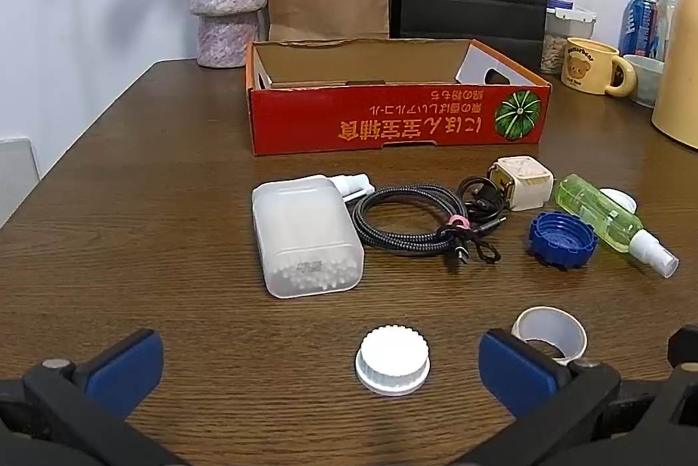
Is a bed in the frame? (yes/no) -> No.
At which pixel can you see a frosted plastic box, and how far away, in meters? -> (307, 236), 0.32 metres
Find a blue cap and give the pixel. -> (562, 240)
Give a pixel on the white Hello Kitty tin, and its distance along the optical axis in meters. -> I can't tell, because I don't see any white Hello Kitty tin.
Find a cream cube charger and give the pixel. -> (523, 183)
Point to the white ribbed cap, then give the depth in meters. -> (393, 361), 0.25 metres
